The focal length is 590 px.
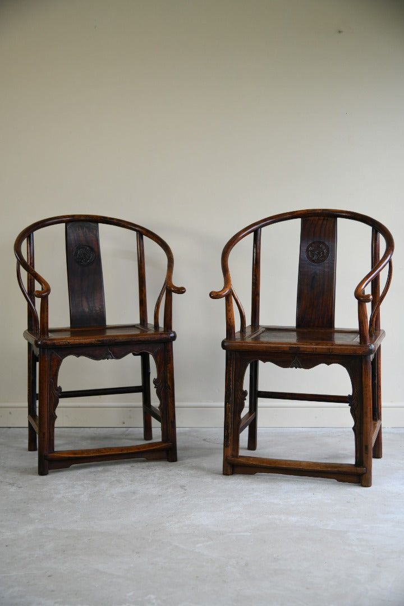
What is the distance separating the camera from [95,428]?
2.75 meters

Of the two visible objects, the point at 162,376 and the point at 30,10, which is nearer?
the point at 162,376

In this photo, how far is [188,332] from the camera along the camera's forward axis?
277 centimetres

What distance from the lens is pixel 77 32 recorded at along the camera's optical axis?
2.72 meters

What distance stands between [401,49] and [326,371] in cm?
150

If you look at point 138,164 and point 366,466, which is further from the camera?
point 138,164

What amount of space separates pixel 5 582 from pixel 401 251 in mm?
2078

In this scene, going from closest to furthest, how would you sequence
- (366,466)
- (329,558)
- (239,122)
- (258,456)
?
(329,558) → (366,466) → (258,456) → (239,122)

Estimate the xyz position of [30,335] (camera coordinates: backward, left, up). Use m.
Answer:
(-2.19, 0.64, -0.12)

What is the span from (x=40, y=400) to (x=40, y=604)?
89 centimetres

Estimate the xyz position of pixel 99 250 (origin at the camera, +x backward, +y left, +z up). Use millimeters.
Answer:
(-2447, 424, 217)

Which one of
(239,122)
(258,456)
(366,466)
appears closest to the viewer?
(366,466)

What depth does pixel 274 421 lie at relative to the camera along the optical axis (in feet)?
9.01

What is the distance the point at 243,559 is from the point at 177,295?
4.97 feet

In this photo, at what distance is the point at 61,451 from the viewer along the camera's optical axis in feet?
6.91

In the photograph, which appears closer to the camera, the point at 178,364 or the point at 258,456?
the point at 258,456

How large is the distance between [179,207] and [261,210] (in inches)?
14.8

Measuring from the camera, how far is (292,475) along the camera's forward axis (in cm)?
205

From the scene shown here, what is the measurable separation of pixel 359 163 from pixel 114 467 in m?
1.70

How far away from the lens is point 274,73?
2701mm

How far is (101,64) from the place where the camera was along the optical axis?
2727 millimetres

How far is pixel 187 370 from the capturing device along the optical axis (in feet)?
9.11

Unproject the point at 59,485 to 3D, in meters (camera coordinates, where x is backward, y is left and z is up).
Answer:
(-1.98, 0.48, -0.61)
